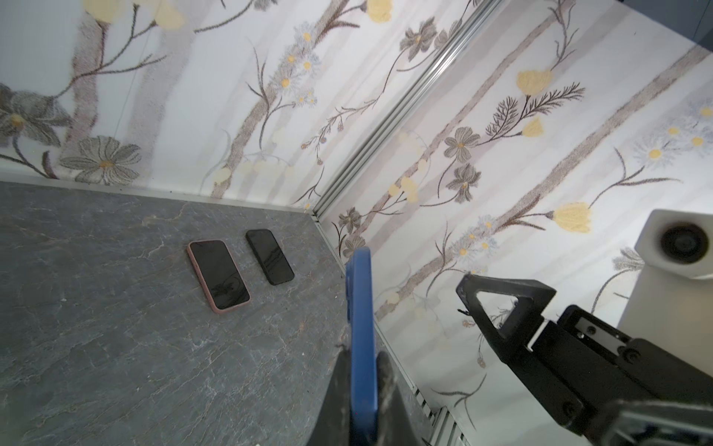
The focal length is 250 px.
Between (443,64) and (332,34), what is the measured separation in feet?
1.292

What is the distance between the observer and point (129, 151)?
46.9 cm

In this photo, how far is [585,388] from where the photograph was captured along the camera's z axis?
157 mm

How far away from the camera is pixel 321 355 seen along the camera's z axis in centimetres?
54.7

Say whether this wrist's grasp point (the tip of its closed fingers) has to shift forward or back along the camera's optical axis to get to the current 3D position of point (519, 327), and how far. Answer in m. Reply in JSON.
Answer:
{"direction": "forward", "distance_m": 0.098}

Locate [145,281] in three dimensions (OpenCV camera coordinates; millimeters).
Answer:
(-355, 92, 400)

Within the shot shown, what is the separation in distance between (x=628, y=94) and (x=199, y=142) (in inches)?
37.93

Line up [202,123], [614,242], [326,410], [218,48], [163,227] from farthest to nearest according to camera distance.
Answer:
[614,242] → [202,123] → [163,227] → [218,48] → [326,410]

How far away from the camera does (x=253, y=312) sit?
50.0cm

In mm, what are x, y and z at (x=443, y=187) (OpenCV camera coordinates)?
(241, -92, 759)

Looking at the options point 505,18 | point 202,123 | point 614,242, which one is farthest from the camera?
point 505,18

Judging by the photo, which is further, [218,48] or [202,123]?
[202,123]

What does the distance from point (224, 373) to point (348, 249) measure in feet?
1.849

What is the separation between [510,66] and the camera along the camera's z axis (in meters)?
0.685

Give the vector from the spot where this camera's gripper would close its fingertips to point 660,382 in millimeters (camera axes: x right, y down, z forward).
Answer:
(156, 29, 36)

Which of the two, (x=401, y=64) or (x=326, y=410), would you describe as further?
(x=401, y=64)

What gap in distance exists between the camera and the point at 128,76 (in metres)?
0.398

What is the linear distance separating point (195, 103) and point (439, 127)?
25.01 inches

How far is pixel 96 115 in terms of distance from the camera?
0.408 meters

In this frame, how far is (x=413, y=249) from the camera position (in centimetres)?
79.7

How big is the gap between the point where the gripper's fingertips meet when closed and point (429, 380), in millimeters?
801

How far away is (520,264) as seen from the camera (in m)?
0.653

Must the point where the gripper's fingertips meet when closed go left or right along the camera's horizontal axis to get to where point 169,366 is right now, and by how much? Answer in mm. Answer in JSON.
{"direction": "left", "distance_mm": 279}

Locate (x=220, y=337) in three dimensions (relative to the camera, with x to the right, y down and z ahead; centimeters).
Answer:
(-24.7, 18.9, 42.6)

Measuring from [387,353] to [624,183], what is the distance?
690 mm

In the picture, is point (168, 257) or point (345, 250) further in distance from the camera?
point (345, 250)

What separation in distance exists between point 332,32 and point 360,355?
62.8 centimetres
